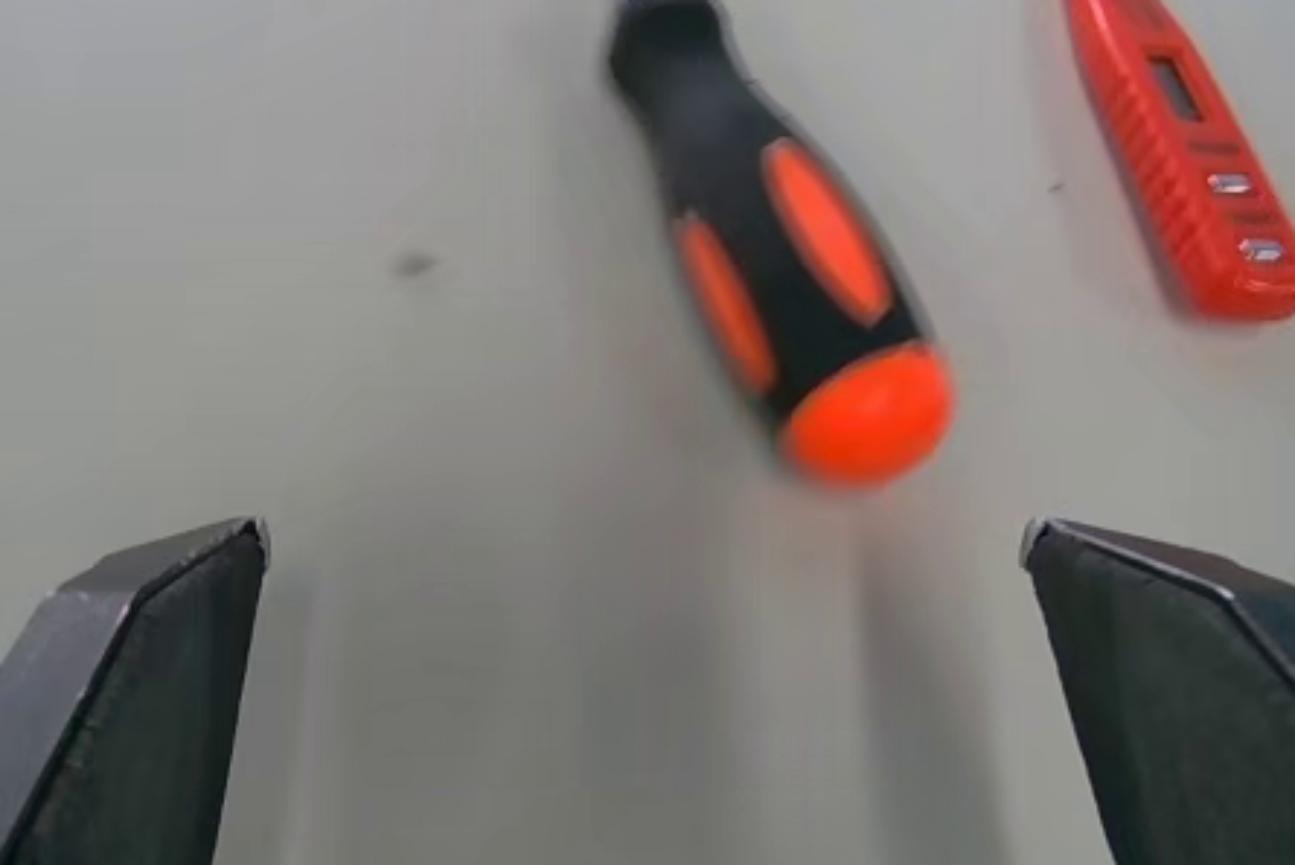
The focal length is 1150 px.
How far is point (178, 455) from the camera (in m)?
0.122
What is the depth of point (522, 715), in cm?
11.7
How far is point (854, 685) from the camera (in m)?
0.127
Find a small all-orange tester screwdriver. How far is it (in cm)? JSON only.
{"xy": [1203, 190], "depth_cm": 17.1}
